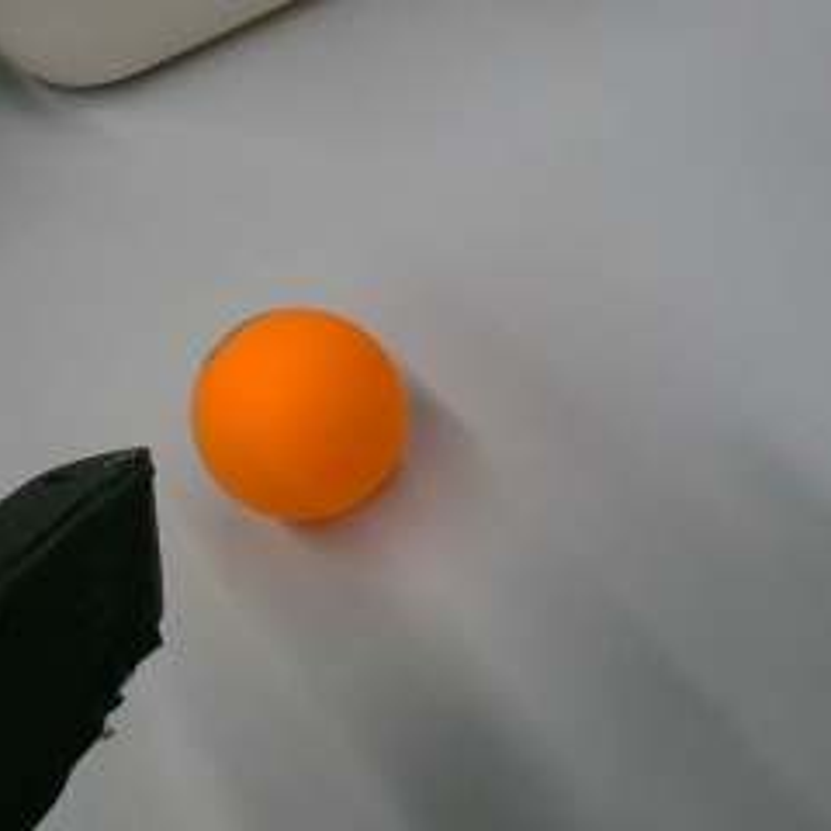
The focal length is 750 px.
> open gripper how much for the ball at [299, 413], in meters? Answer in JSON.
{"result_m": 0.04}
